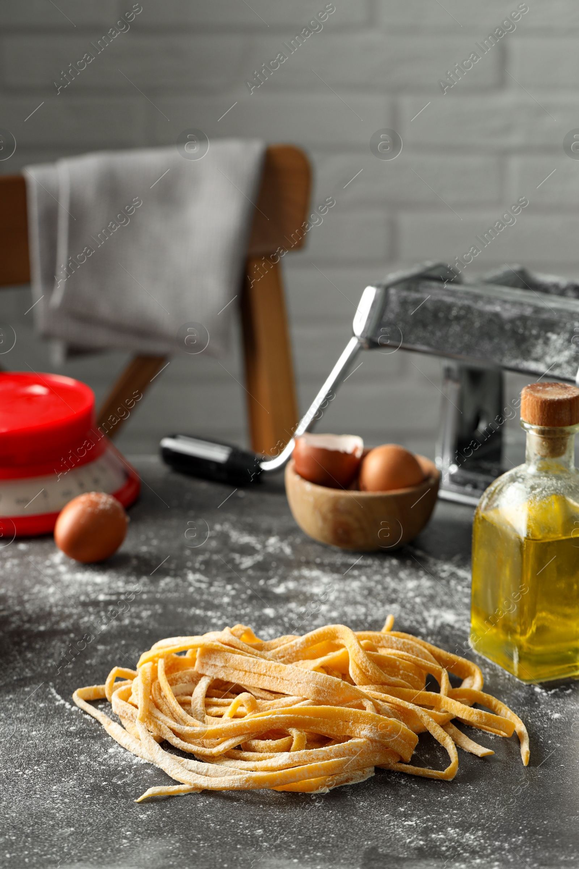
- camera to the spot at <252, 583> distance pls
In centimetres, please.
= 103.8
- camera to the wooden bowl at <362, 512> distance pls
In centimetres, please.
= 105.3
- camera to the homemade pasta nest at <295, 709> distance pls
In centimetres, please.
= 84.4
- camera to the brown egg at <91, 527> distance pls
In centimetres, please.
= 105.8
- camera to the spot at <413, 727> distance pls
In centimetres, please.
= 86.0
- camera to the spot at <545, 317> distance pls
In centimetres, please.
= 101.7
